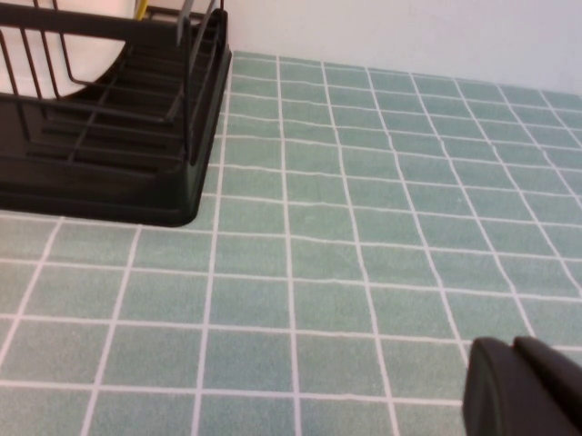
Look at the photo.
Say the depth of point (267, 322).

About 291 millimeters.

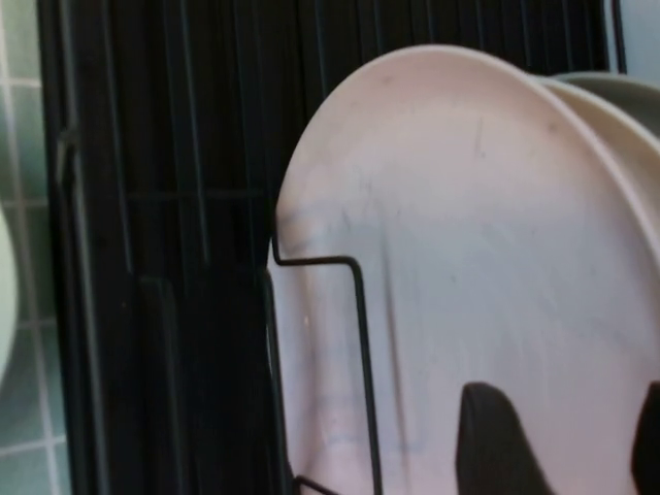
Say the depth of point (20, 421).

About 249 millimeters.

